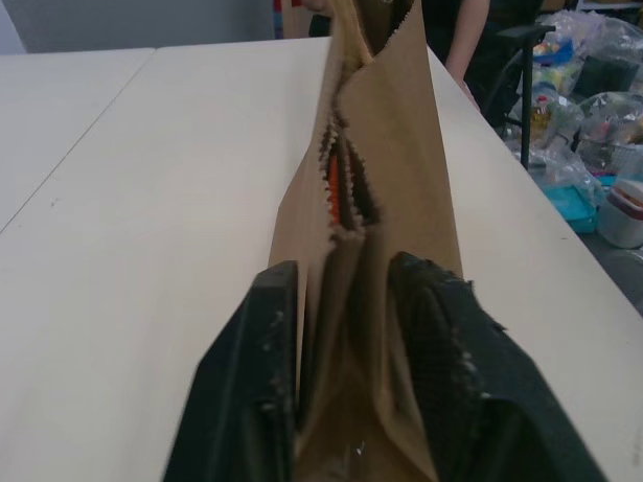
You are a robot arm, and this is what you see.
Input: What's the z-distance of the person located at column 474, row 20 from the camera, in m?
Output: Roughly 0.923 meters from the viewpoint.
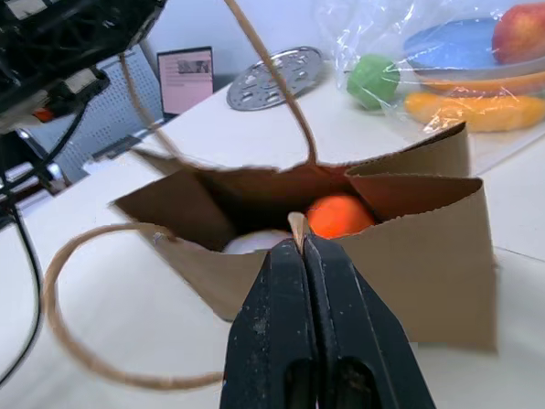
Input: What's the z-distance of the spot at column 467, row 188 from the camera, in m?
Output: Roughly 0.132 meters from the viewpoint.
